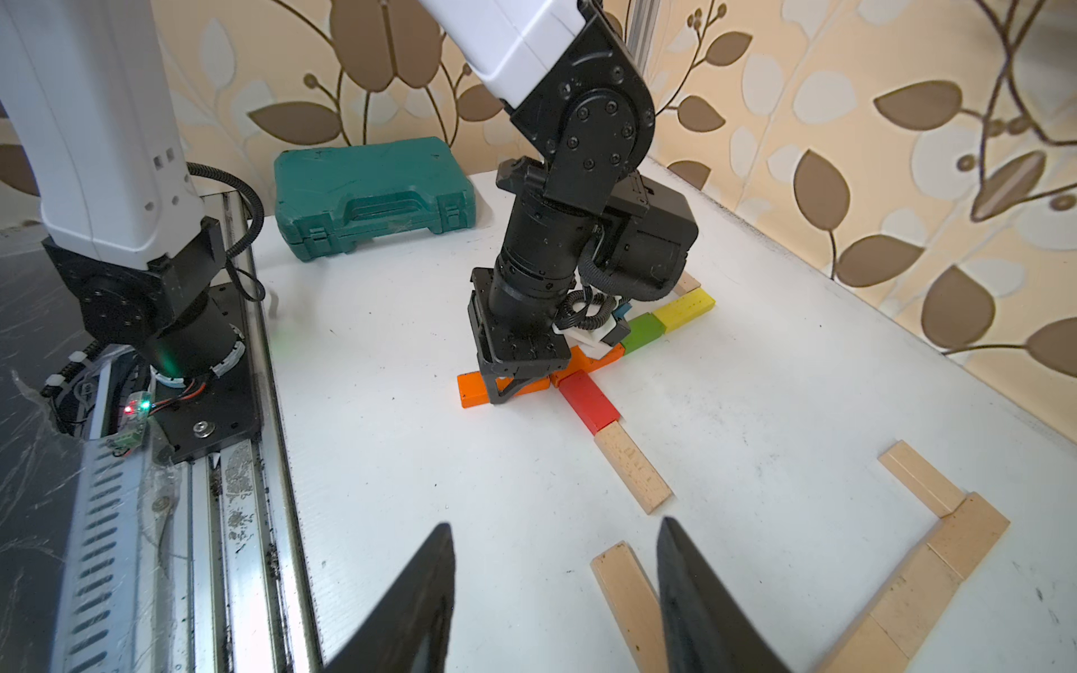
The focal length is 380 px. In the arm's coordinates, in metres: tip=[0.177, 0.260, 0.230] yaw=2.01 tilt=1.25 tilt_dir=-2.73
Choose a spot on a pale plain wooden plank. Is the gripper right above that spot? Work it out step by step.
Pale plain wooden plank: at (637, 473)
Going straight down, the gripper lands at: (519, 661)
Error right in the image: about 0.098 m
Error up in the image: about 0.121 m
Image right, in the arm's axes = (cos(yaw), sin(yaw)) = (cos(2.01), sin(2.01)) = (-0.425, 0.905)
Image up, in the arm's axes = (-sin(yaw), cos(yaw)) = (-0.905, -0.425)
Move = error right * image right + error up * image up = 0.098 * (-0.425, 0.905) + 0.121 * (-0.905, -0.425) = (-0.151, 0.037) m
Target = tip + move = (0.177, 0.260) + (-0.151, 0.037) = (0.026, 0.297) m
Length of the move = sqrt((-0.151)^2 + 0.037^2) = 0.155 m
Lined up (within 0.02 m)? 0.155 >= 0.02, so no
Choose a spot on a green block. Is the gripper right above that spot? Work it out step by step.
Green block: at (645, 326)
Going straight down, the gripper lands at: (519, 661)
Error right in the image: about 0.133 m
Error up in the image: about 0.289 m
Image right, in the arm's axes = (cos(yaw), sin(yaw)) = (cos(2.01), sin(2.01)) = (-0.425, 0.905)
Image up, in the arm's axes = (-sin(yaw), cos(yaw)) = (-0.905, -0.425)
Move = error right * image right + error up * image up = 0.133 * (-0.425, 0.905) + 0.289 * (-0.905, -0.425) = (-0.318, -0.002) m
Target = tip + move = (0.177, 0.260) + (-0.318, -0.002) = (-0.141, 0.258) m
Length of the move = sqrt((-0.318)^2 + (-0.002)^2) = 0.318 m
Lined up (within 0.02 m)? 0.318 >= 0.02, so no
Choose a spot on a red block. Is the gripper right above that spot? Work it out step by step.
Red block: at (592, 408)
Going straight down, the gripper lands at: (519, 661)
Error right in the image: about 0.062 m
Error up in the image: about 0.182 m
Image right, in the arm's axes = (cos(yaw), sin(yaw)) = (cos(2.01), sin(2.01)) = (-0.425, 0.905)
Image up, in the arm's axes = (-sin(yaw), cos(yaw)) = (-0.905, -0.425)
Move = error right * image right + error up * image up = 0.062 * (-0.425, 0.905) + 0.182 * (-0.905, -0.425) = (-0.191, -0.021) m
Target = tip + move = (0.177, 0.260) + (-0.191, -0.021) = (-0.014, 0.239) m
Length of the move = sqrt((-0.191)^2 + (-0.021)^2) = 0.192 m
Lined up (within 0.02 m)? 0.192 >= 0.02, so no
